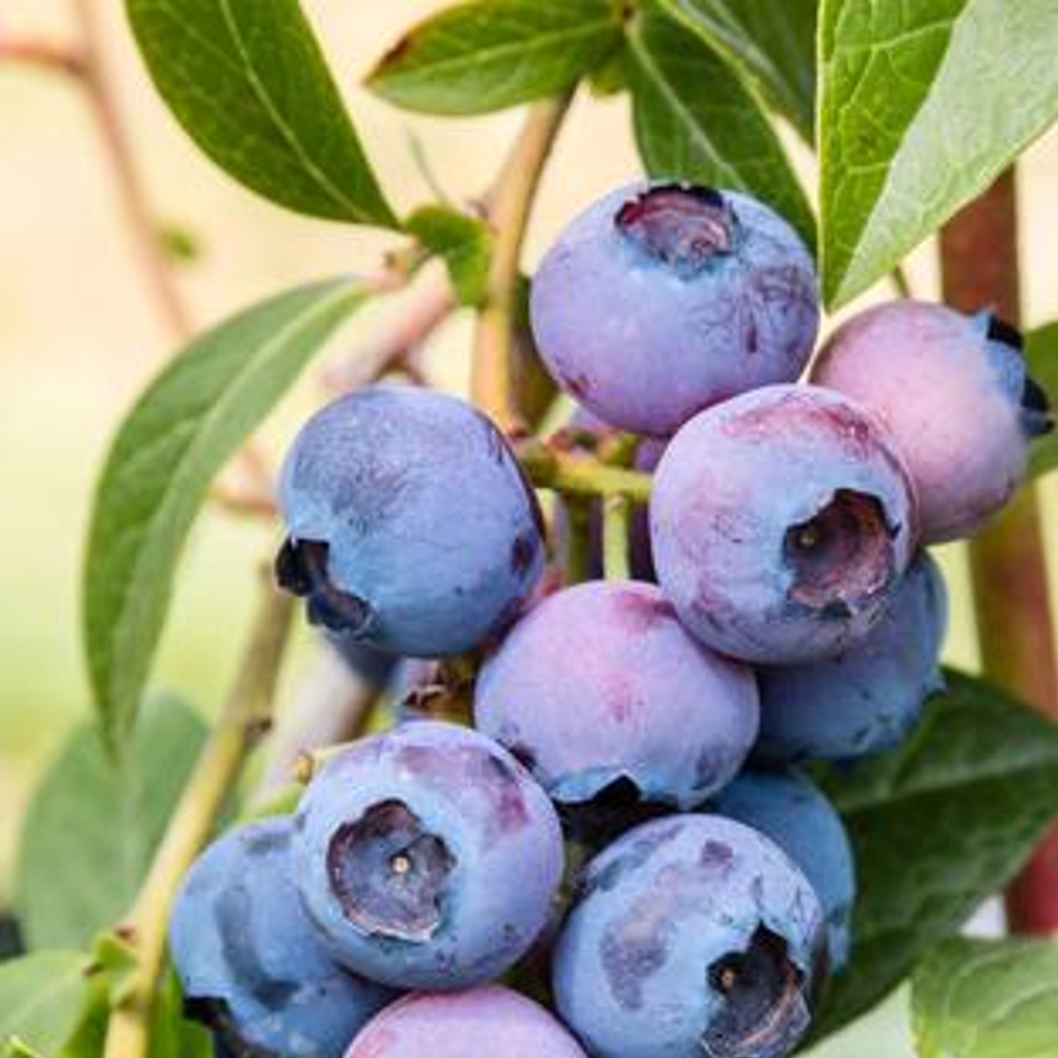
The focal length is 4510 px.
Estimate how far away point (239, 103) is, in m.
0.269
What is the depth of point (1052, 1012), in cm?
27.2
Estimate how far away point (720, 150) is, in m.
0.268
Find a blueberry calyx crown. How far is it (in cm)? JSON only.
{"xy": [388, 873], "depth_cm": 23.9}
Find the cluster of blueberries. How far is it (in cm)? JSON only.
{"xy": [608, 734], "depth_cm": 24.0}
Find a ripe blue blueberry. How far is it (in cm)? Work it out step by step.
Pixel: (673, 303)
Opposite edges: (534, 330), (815, 276)
Size in the image = √((815 - 534)² + (330 - 276)²) = 286 px
Real size ≈ 1.6 cm
Depth = focal length · real size / size in the image = 4510 · 1.6 / 286 = 25.2 cm
